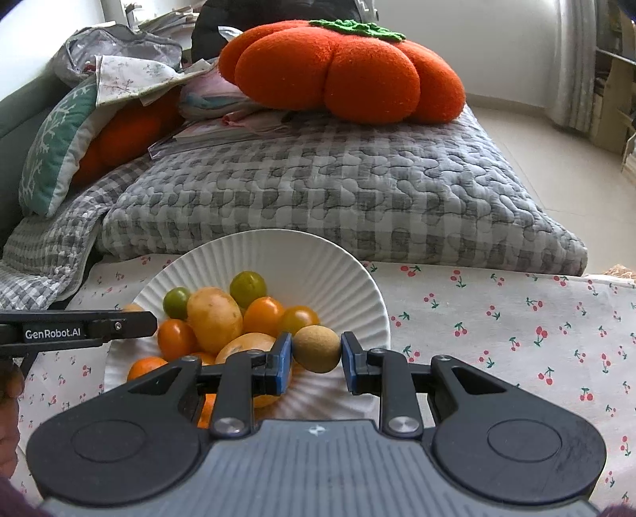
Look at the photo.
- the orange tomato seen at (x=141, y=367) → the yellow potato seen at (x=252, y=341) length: 7.9 cm.
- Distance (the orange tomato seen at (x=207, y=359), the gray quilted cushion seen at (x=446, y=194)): 23.2 cm.
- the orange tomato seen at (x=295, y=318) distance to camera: 18.4 cm.
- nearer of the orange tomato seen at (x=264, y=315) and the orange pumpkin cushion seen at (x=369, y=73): The orange tomato.
